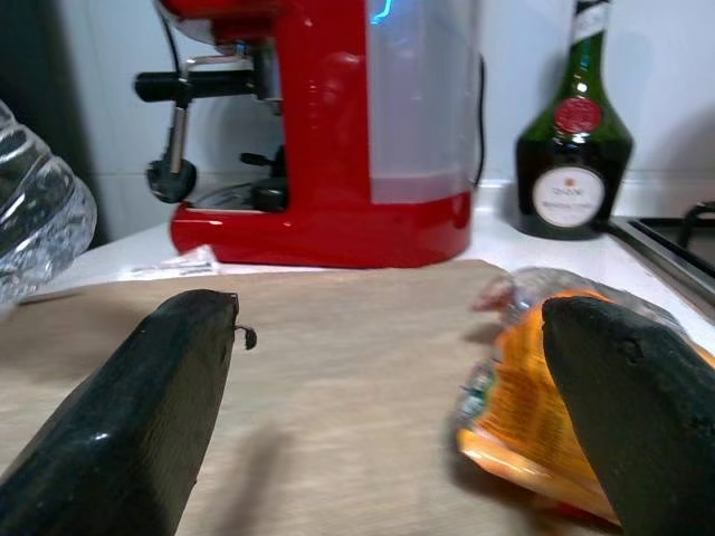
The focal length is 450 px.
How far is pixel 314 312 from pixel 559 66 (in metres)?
0.39

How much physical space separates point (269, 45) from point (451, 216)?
0.19 m

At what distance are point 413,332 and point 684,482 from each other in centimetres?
19.3

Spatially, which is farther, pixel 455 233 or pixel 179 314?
pixel 455 233

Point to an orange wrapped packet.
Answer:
(535,412)

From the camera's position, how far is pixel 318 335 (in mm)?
254

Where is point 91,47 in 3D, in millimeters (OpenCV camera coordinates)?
(-338, -277, 577)

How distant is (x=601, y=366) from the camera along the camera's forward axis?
0.08m

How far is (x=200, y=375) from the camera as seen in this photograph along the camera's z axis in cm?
7.8

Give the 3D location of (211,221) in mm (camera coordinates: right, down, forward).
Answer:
(-119, -35, 373)

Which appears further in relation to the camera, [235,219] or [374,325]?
[235,219]

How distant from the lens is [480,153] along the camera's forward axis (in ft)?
1.66

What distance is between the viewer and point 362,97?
318 millimetres

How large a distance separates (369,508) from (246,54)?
0.34 metres

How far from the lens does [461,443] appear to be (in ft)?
0.45

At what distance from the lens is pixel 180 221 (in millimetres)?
376

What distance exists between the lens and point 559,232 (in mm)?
427

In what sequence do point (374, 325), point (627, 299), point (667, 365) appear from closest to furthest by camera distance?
point (667, 365) < point (627, 299) < point (374, 325)
